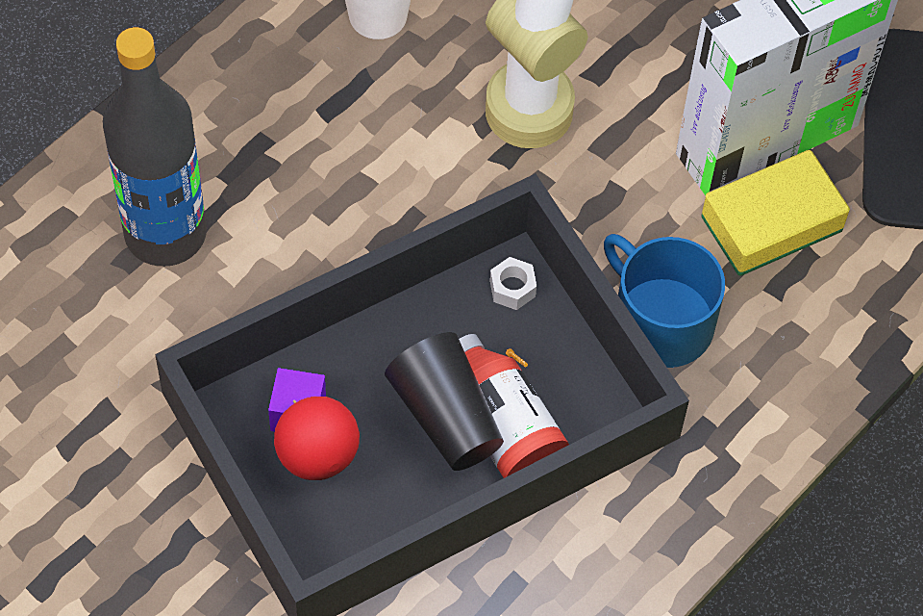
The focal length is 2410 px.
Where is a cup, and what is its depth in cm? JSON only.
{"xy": [446, 399], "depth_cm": 202.4}
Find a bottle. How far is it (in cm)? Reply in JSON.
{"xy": [153, 159], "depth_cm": 203.5}
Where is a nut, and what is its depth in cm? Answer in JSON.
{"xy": [516, 271], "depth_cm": 218.6}
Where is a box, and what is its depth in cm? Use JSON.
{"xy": [777, 82], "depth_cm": 211.8}
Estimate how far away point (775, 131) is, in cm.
220.0
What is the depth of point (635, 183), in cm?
225.1
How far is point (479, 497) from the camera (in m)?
2.01
